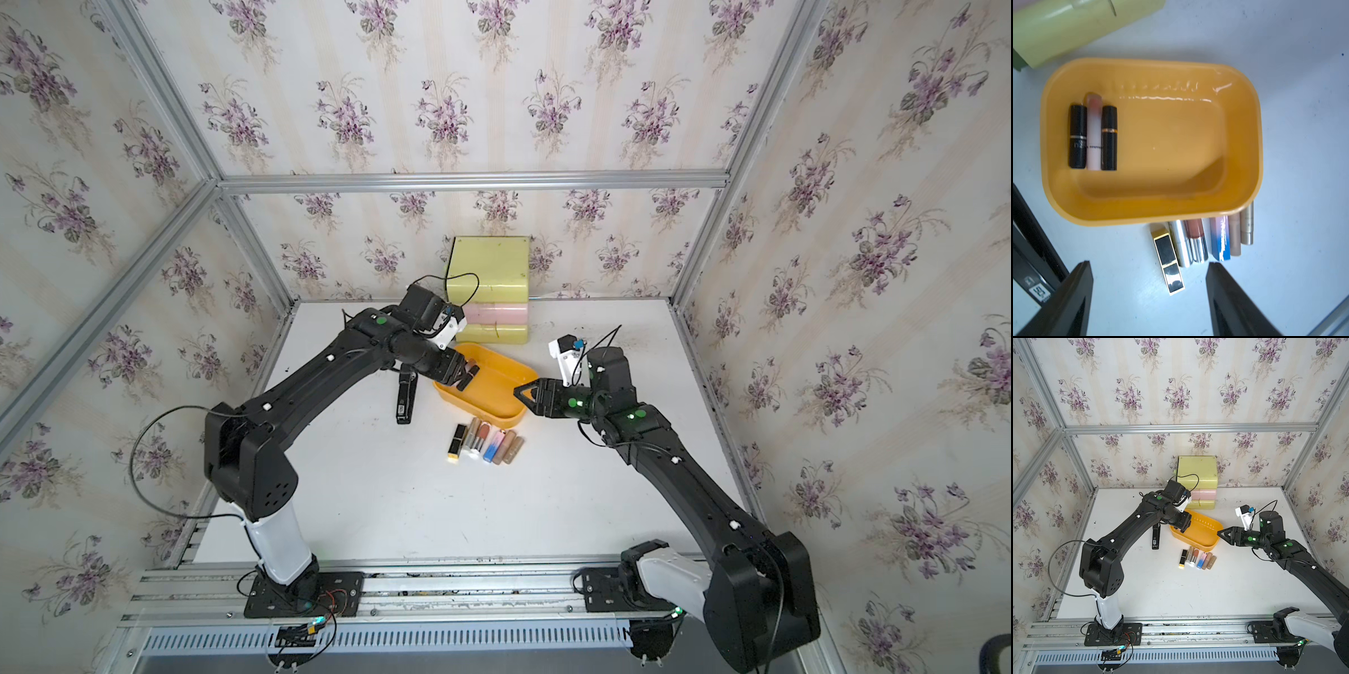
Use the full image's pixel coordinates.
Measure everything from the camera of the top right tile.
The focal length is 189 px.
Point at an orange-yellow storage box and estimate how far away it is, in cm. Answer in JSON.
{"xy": [1170, 151], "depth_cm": 27.1}
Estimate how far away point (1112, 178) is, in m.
0.257
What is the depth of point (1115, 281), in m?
0.259
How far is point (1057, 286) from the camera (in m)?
0.221
